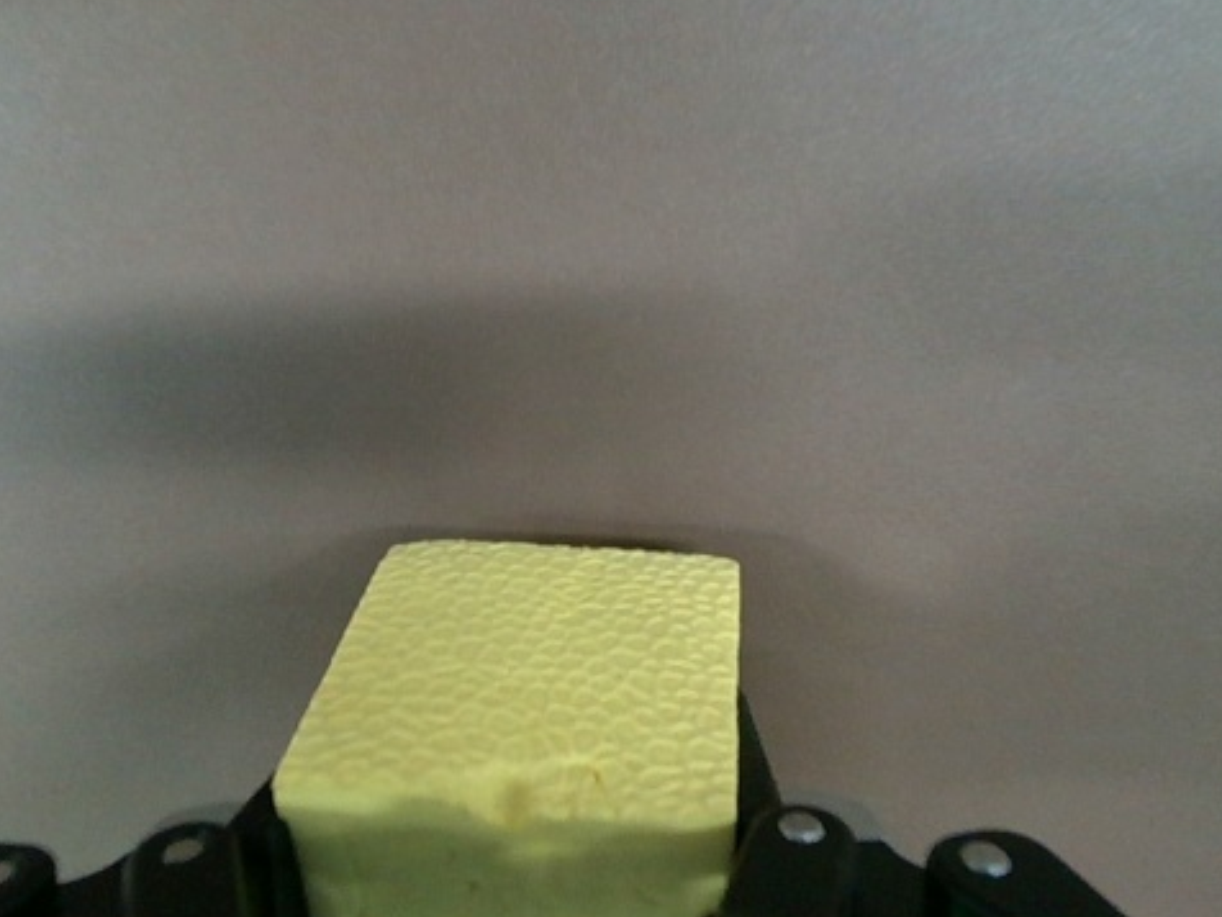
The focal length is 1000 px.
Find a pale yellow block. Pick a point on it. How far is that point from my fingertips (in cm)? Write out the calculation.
Where the fingertips would meet: at (536, 735), depth ~ 16.4 cm
Pale yellow block: at (507, 779), depth ~ 11.7 cm
Forward = object depth - fingertip depth = 11.7 - 16.4 = -4.7 cm
Right of the fingertips ~ 0.0 cm
Down from the fingertips ~ -1.2 cm
Straight-line distance = sqrt(forward**2 + right**2 + down**2) = sqrt((-4.7)**2 + 0.0**2 + (-1.2)**2) = 4.9 cm
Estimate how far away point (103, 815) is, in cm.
22.7
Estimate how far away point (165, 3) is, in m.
0.177
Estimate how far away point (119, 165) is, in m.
0.186
